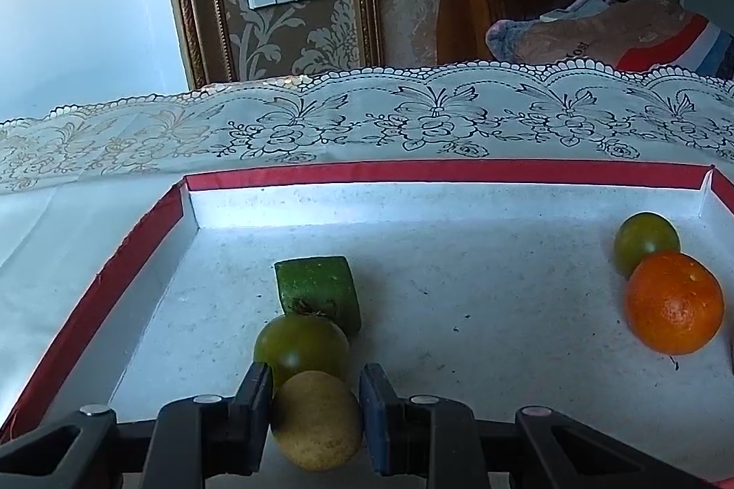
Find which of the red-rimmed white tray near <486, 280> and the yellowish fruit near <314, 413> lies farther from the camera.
red-rimmed white tray
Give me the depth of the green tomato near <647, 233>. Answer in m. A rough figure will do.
0.19
